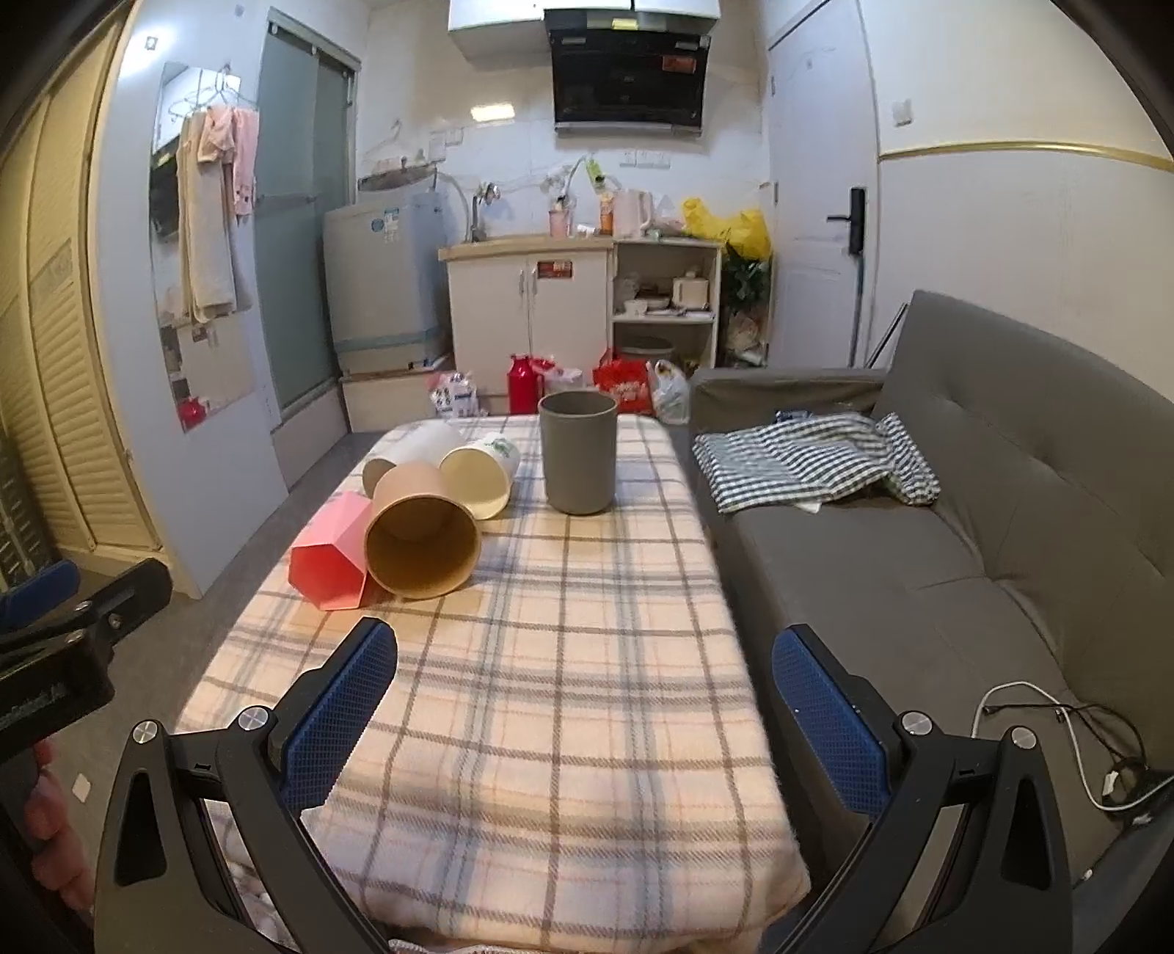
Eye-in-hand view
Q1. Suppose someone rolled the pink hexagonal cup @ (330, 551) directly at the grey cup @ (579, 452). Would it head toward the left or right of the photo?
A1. right

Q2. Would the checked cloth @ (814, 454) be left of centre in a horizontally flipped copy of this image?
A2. yes

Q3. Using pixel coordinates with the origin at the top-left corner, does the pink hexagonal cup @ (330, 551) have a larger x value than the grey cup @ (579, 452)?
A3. no

